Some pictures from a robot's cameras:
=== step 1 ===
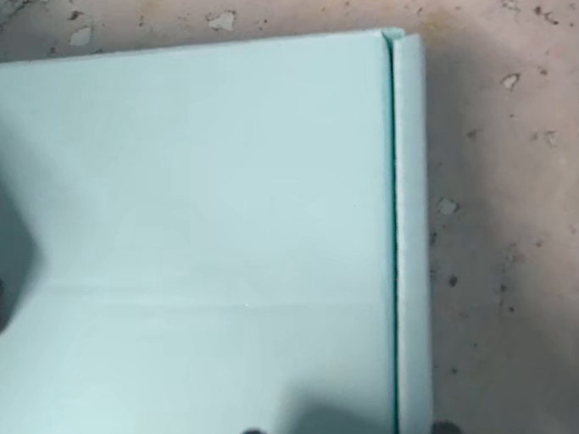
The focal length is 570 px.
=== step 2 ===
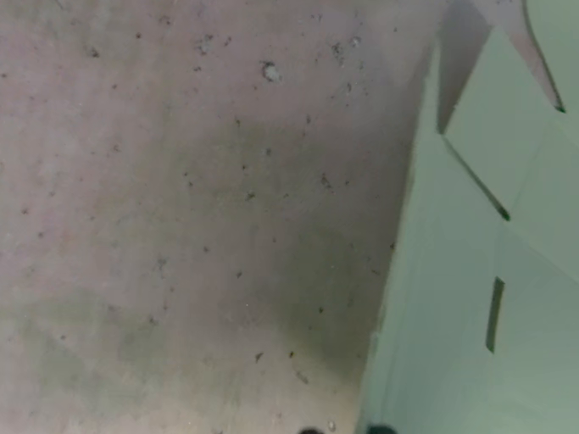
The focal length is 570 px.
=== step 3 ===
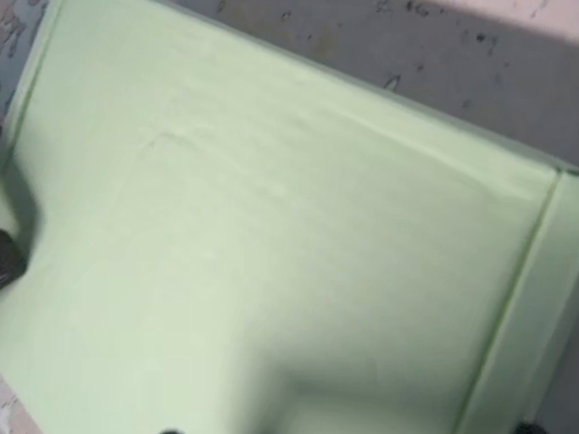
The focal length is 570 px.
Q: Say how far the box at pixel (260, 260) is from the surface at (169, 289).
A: Best guess: 2.6 centimetres.
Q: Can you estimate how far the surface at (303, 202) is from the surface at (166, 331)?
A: Around 4.2 centimetres, point to point.
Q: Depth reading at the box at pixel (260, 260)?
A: The depth is 11.4 centimetres.
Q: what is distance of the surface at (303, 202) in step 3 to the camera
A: Estimated at 10.9 centimetres.
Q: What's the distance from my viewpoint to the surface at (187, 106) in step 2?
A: Somewhere near 13.8 centimetres.
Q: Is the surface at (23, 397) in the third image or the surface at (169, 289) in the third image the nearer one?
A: Going with the surface at (169, 289) in the third image.
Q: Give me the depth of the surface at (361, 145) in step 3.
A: Roughly 10.2 centimetres.
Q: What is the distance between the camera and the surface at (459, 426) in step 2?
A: 16.2 centimetres from the camera.
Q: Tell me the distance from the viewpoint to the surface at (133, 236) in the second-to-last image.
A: Depth: 13.9 centimetres.
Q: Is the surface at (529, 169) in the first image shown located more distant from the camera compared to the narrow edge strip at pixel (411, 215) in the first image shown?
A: yep
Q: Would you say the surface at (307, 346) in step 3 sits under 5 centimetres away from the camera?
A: nope
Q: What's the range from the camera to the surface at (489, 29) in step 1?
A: Its depth is about 14.9 centimetres.
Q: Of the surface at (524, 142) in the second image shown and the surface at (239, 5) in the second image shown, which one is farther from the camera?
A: The surface at (524, 142) in the second image shown, it's more distant.
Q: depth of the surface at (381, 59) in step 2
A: Depth: 15.5 centimetres.
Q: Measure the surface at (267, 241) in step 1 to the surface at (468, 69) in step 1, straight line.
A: Roughly 7.5 centimetres.
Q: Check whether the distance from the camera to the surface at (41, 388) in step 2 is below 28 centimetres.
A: yep
